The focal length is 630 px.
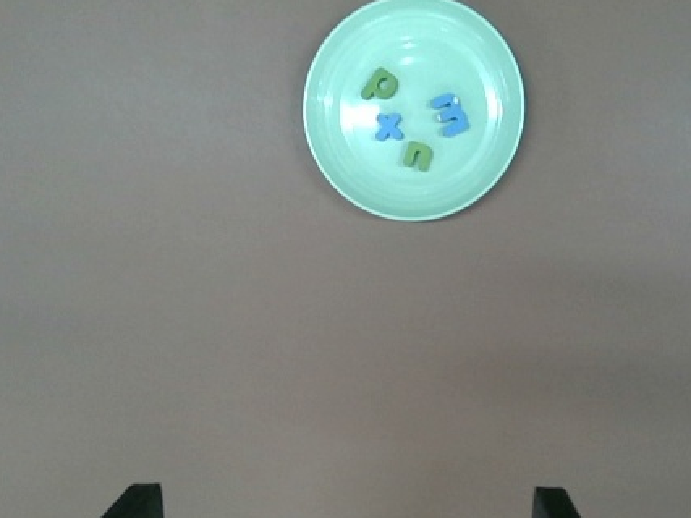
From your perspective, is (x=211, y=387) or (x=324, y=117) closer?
(x=324, y=117)

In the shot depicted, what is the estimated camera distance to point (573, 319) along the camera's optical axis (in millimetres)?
598

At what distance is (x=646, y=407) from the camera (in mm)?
599

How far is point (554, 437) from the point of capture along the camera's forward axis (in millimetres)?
614

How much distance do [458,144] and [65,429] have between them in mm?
505

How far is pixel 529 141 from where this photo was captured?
584mm

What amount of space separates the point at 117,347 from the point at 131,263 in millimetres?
90

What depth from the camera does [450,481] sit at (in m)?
0.63

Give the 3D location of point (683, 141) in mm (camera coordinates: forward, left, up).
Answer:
(566, -315, 109)

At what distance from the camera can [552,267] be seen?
595 mm

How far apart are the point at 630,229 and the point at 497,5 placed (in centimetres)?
24.2

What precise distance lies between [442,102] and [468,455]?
35.0 centimetres

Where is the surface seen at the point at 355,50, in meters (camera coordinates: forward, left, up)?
(0.583, -0.010, 0.190)

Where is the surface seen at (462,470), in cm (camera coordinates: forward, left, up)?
(63.0, -12.0, -21.7)

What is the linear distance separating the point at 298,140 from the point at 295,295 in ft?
0.50

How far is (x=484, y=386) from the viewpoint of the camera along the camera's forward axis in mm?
616

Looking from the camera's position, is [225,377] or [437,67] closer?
[437,67]

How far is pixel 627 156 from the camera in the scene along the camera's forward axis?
57.4 centimetres

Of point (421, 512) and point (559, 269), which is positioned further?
point (421, 512)

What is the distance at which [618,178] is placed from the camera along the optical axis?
1.894ft

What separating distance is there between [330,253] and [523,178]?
0.20 metres
